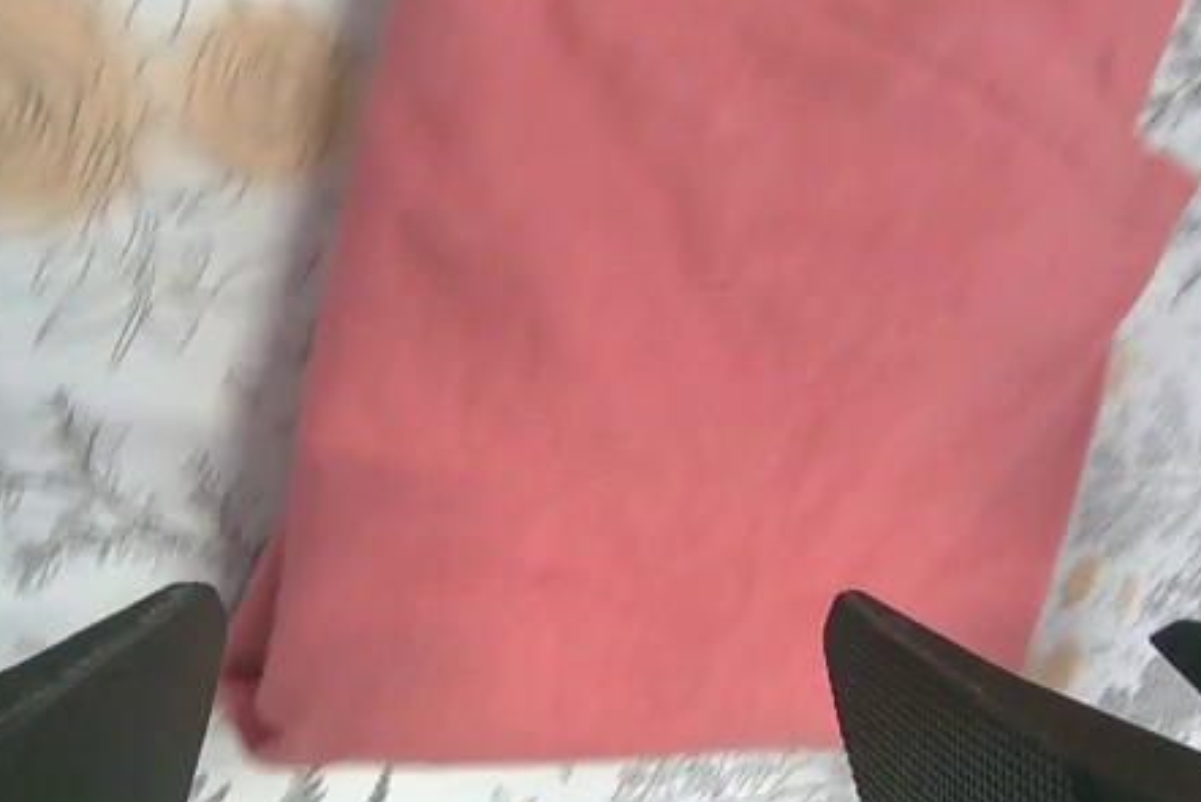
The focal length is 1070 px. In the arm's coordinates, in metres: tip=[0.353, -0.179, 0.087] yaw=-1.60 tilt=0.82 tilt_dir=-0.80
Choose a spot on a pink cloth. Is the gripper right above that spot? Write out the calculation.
Pink cloth: at (759, 213)
Going straight down, the gripper lands at: (329, 499)
Offset right in the picture ≈ 0.108 m
Offset up in the picture ≈ 0.045 m
Picture right, in the arm's axes = (cos(yaw), sin(yaw)) = (cos(-1.60), sin(-1.60)) = (-0.029, -1.000)
Picture up, in the arm's axes = (-sin(yaw), cos(yaw)) = (1.000, -0.029)
Move = offset right × picture right + offset up × picture up = 0.108 × (-0.029, -1.000) + 0.045 × (1.000, -0.029) = (0.042, -0.109) m
New position = tip + move = (0.353, -0.179) + (0.042, -0.109) = (0.395, -0.288) m
Distance to move = √(0.042² + (-0.109)²) = 0.117 m
Lined up (within 0.02 m)? 0.117 ≥ 0.02, so no
